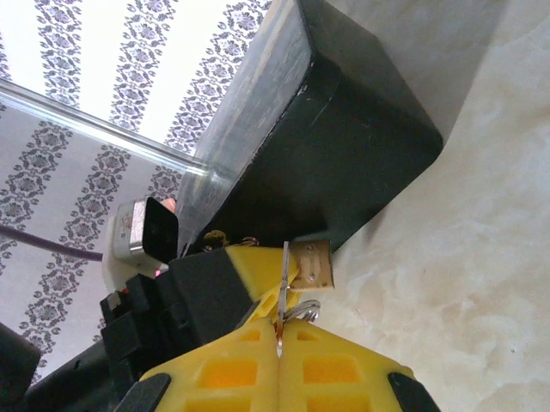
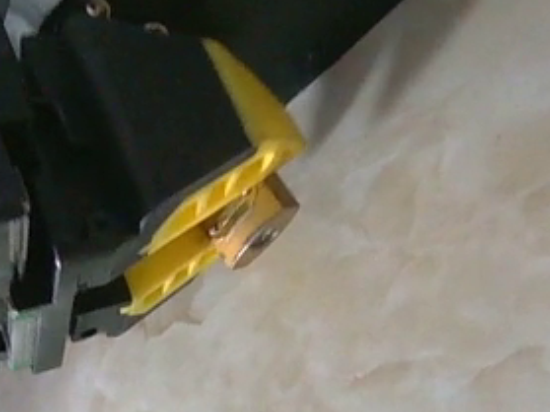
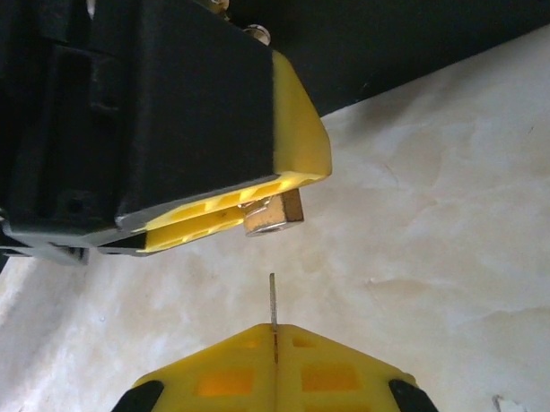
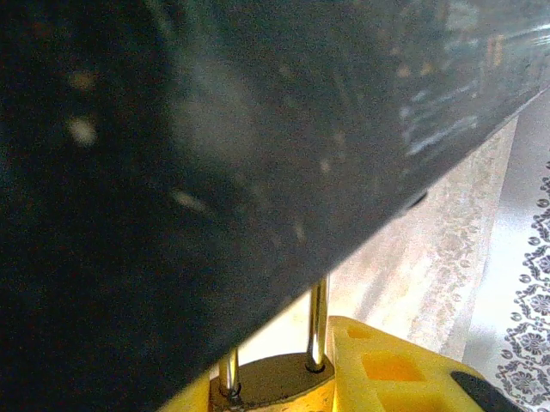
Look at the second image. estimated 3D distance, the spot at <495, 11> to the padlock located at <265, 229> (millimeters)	90
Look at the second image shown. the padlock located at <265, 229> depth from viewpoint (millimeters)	233
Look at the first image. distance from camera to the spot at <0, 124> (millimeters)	726
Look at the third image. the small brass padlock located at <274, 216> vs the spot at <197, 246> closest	small brass padlock located at <274, 216>
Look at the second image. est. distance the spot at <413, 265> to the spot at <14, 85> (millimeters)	111
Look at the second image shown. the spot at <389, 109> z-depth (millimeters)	243
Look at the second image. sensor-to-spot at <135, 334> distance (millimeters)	309
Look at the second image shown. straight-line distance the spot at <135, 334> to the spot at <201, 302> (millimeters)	44
